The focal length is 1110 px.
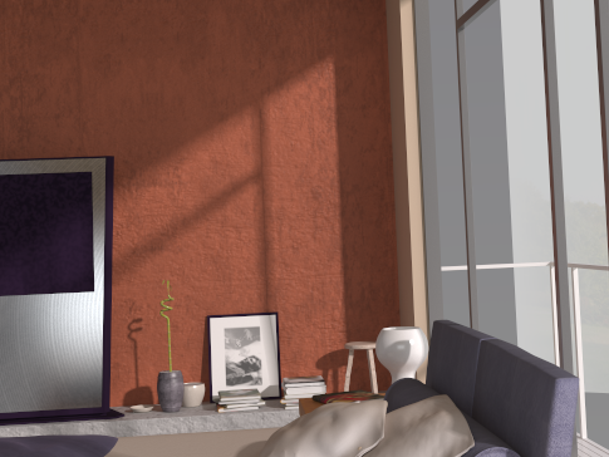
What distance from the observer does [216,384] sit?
7219 mm

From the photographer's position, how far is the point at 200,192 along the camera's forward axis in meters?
7.31

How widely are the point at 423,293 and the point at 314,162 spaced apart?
119cm

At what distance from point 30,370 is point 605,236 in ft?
61.0

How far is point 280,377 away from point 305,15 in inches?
93.7

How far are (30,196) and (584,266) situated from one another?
3.32m

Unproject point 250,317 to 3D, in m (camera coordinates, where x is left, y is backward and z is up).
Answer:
(0.35, -7.31, -0.57)

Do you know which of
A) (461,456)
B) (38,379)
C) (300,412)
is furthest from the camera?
(38,379)

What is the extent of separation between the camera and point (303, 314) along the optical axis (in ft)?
24.1

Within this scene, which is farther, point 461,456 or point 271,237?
point 271,237

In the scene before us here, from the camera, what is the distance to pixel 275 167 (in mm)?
7346

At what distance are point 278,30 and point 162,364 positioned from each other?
2310 mm

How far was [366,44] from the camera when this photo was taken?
7391 mm

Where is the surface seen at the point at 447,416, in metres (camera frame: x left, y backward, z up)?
(-0.41, -3.17, -0.53)

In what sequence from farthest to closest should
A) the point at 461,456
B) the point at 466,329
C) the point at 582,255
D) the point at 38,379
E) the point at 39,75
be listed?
the point at 582,255 > the point at 39,75 > the point at 38,379 > the point at 466,329 > the point at 461,456

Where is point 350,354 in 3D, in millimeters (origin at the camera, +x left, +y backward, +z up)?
(-298, -7129, -799)

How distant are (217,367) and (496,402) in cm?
409

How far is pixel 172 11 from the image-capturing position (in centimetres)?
730

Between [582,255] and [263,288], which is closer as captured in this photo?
[263,288]

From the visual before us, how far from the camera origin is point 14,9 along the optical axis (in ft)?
23.7

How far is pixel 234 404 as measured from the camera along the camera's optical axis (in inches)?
268

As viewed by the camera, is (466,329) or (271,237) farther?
(271,237)

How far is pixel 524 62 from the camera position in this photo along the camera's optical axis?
24506mm
